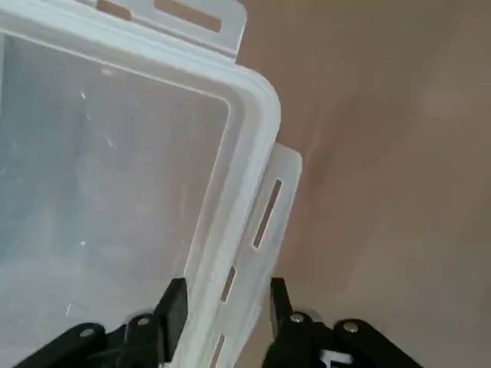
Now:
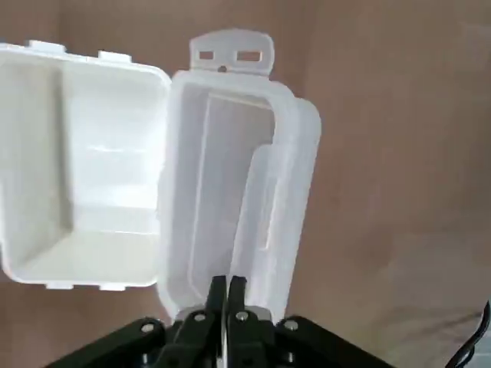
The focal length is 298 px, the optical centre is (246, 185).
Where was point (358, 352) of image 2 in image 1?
on the gripper
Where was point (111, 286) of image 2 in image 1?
out of view
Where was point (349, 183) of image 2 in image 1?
[319, 250]
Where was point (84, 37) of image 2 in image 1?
out of view
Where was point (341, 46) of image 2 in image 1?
[341, 10]
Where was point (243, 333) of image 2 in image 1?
on the gripper
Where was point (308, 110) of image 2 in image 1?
moved
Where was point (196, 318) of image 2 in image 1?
on the gripper
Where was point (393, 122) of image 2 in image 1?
[411, 164]
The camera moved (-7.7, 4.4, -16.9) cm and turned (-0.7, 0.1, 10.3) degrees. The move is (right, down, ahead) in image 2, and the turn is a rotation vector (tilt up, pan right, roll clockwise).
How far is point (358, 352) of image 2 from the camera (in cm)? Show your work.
Same point in image 1: it moves with the camera, so can't triangulate
Estimated depth ≈ 8.7 cm
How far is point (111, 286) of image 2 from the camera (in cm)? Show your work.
Same point in image 1: out of view, so can't triangulate
Estimated depth ≈ 30.3 cm
